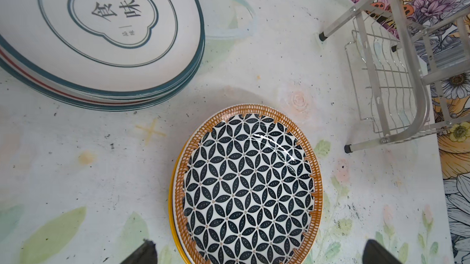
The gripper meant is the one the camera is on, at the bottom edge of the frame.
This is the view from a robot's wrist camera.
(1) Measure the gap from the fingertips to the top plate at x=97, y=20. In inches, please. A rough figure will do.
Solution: 10
